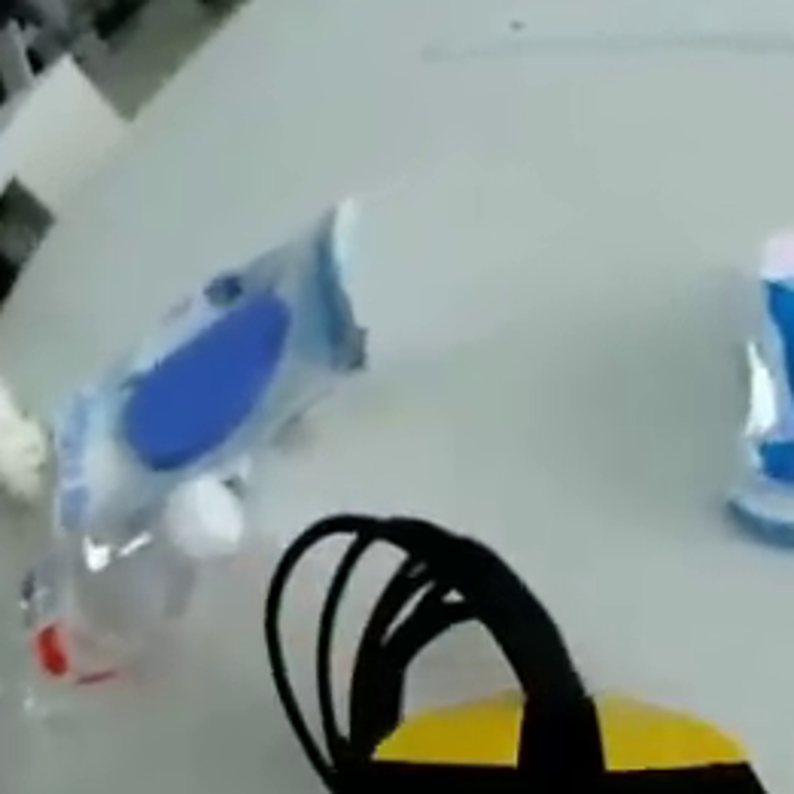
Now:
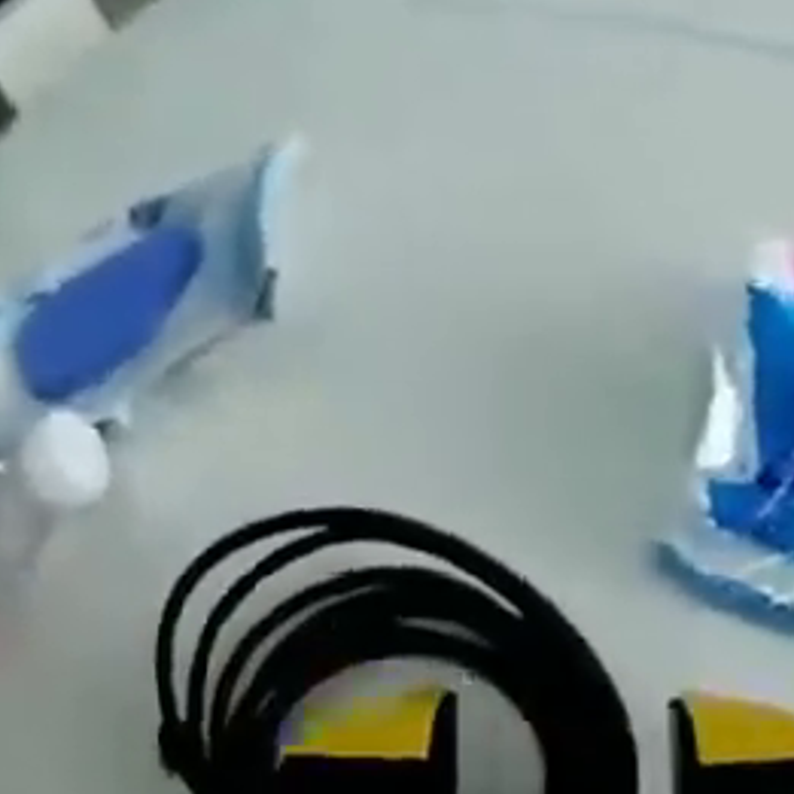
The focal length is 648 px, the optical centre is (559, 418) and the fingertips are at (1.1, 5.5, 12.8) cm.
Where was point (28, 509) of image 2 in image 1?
[174, 567]
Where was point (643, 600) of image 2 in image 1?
[714, 550]
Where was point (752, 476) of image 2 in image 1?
out of view
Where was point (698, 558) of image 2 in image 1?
[760, 507]
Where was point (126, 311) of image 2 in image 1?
[228, 381]
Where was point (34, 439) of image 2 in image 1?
[176, 505]
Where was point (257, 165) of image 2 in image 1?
[323, 231]
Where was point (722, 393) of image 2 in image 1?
[758, 372]
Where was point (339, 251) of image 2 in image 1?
[410, 296]
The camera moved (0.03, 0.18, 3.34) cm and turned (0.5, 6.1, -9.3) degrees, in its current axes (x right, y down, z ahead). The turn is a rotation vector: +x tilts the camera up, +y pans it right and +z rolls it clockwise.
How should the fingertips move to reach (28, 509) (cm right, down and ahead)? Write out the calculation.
In image 1: (174, 567)
Lens distortion: too large to triangulate
Depth ~ 15.9 cm
Right of the camera ~ -17.5 cm
Down from the camera ~ 3.0 cm
From the fingertips = (right, down, depth) - fingertips = (-17.5, 3.0, 15.9) - (1.1, 5.5, 12.8) = (-18.6, -2.5, 3.1) cm
Between the fingers? no
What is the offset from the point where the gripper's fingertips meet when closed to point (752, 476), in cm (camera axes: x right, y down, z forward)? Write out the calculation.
In image 1: out of view, so can't triangulate
Depth ~ 14.5 cm
Right of the camera ~ 4.5 cm
Down from the camera ~ 1.3 cm
From the fingertips = (right, down, depth) - fingertips = (4.5, 1.3, 14.5) - (1.1, 5.5, 12.8) = (3.4, -4.2, 1.7) cm
Between the fingers? no
